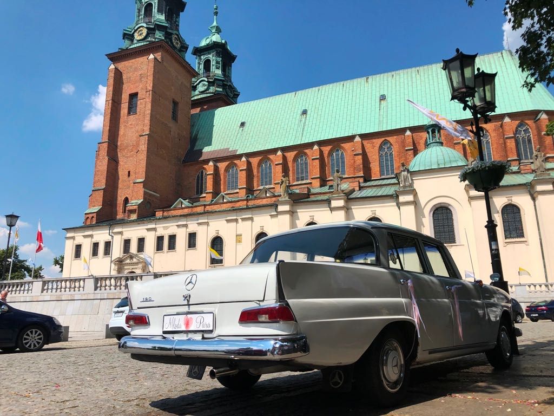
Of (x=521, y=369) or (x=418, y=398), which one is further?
(x=521, y=369)

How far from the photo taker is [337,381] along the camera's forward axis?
3.35 meters

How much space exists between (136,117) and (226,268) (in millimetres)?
41150

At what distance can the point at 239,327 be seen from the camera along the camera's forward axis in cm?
299

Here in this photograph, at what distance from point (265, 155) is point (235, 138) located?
4813 millimetres

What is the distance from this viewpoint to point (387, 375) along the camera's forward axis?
3.53 metres

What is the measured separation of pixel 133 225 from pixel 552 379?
35823mm

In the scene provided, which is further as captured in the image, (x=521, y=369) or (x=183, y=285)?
(x=521, y=369)

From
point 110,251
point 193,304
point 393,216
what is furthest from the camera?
point 110,251

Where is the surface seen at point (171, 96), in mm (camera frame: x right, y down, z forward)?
(-11146, -11776, 43625)

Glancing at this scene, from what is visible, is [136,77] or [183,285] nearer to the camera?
[183,285]

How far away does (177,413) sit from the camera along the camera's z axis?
3588 millimetres

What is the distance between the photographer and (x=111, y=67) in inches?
1672

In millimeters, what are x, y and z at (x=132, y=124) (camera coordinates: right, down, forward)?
(-14331, -8308, 40938)

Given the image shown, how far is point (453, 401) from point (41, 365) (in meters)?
6.52

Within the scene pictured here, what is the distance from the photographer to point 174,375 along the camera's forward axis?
19.1ft

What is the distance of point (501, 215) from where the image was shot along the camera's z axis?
27.4 metres

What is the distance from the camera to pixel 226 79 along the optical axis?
55594 millimetres

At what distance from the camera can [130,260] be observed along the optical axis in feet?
116

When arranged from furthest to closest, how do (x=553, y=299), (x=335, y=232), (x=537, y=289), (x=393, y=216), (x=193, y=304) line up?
(x=393, y=216) > (x=537, y=289) > (x=553, y=299) > (x=335, y=232) > (x=193, y=304)

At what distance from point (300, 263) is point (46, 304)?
18.1 metres

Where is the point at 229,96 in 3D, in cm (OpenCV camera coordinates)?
(-638, -1488, 5488)

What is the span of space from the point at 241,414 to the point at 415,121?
117ft
